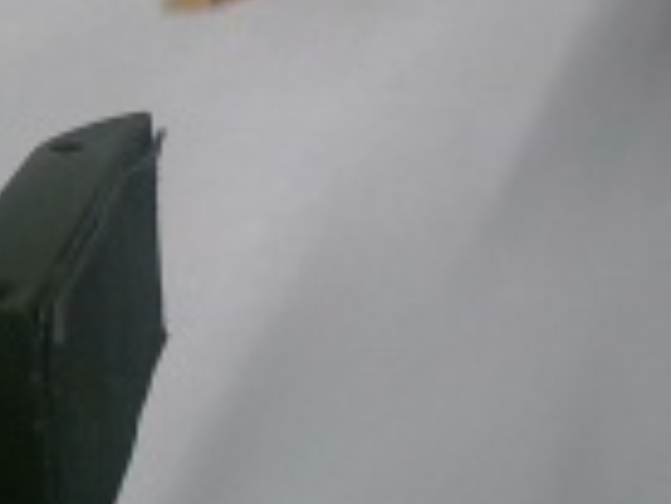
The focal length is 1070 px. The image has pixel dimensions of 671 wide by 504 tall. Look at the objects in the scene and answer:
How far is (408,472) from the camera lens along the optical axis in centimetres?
20.1

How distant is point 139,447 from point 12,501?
0.113 metres

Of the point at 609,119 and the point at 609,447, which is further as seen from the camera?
the point at 609,119

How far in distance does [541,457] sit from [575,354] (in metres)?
0.023

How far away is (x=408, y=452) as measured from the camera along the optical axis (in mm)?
202

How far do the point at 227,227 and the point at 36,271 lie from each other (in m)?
0.131

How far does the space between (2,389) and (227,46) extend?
157 millimetres

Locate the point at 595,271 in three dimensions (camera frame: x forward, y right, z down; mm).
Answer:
(229, 56, 4)

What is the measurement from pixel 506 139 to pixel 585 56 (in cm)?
3.4

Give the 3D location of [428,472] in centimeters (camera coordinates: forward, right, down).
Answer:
(20.2, 1.7, 4.1)

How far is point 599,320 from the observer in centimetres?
22.5

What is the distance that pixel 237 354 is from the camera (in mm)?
199

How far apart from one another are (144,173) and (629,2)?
19.1 cm

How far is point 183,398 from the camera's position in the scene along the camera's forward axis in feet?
0.634

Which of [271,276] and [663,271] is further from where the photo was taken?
[663,271]

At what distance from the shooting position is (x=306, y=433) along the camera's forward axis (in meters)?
0.198

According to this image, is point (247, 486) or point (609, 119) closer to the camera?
point (247, 486)

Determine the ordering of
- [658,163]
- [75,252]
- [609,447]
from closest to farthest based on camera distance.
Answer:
[75,252] < [609,447] < [658,163]

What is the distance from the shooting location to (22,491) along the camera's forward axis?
7.6 cm

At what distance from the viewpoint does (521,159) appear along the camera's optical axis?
233 mm

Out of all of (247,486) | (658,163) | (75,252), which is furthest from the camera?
(658,163)

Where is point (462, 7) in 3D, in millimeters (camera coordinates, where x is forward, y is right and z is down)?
(243, 29, -57)

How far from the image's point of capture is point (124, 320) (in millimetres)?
95
